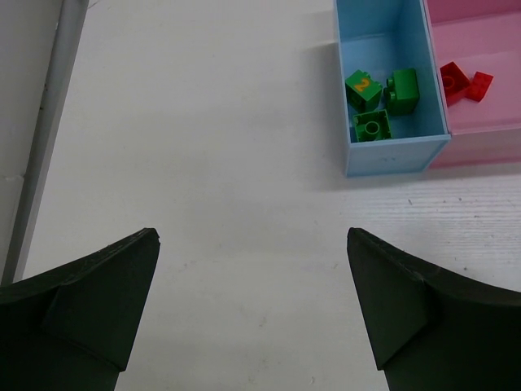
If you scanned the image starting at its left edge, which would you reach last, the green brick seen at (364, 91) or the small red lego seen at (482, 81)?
the small red lego

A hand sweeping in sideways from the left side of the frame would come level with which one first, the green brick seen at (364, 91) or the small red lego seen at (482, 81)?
the green brick

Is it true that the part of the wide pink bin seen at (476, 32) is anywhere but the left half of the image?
yes

